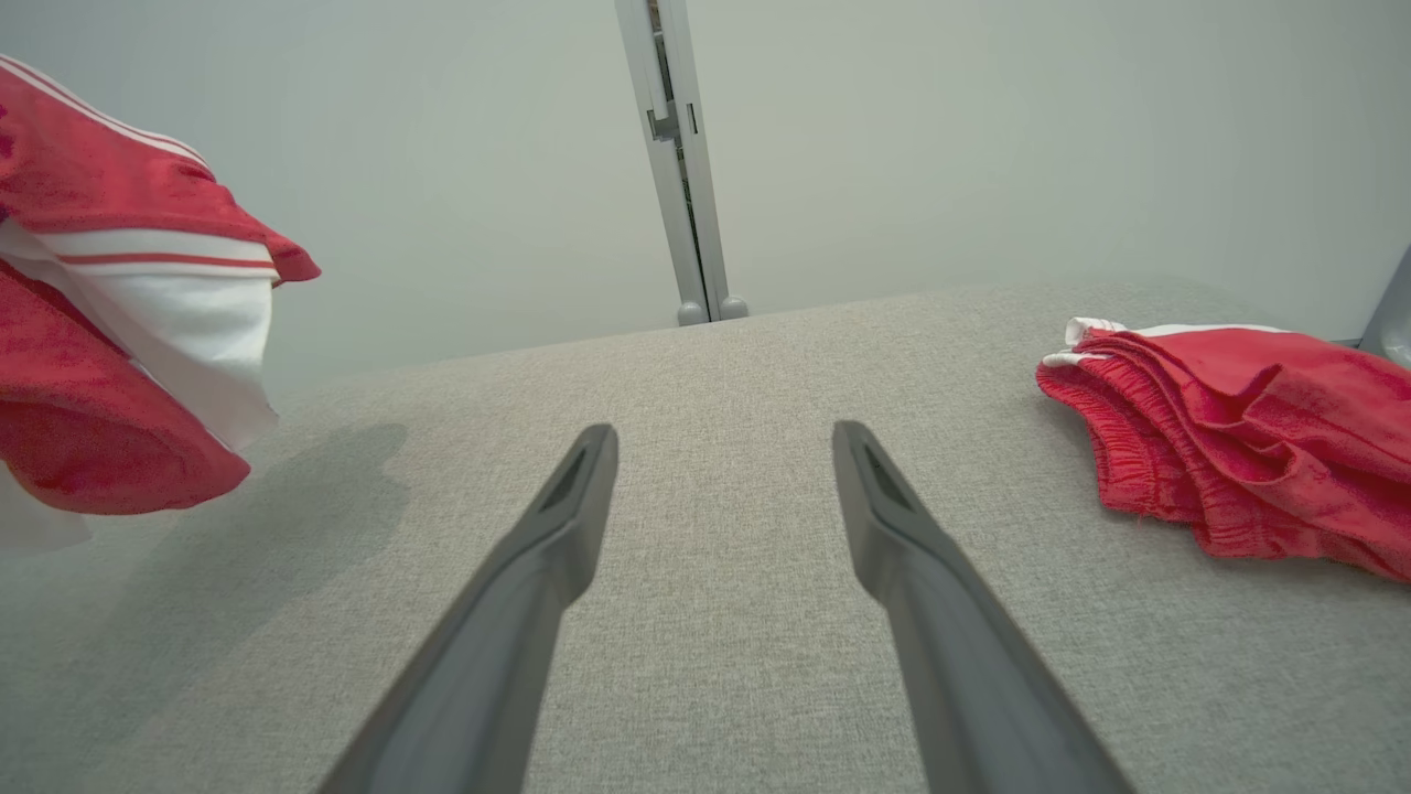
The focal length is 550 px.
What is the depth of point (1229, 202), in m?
0.68
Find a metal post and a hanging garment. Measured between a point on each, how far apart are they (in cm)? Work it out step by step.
Metal post: at (678, 165), depth ≈ 72.1 cm
Hanging garment: at (122, 332), depth ≈ 21.0 cm
Offset across the image ≈ 34.5 cm
Depth offset = 72.1 − 21.0 = 51.1 cm
Total distance = √(offset across the image² + depth offset²) = √(34.5² + 51.1²) = 61.7 cm
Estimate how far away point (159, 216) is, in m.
0.21
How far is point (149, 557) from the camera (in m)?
0.32
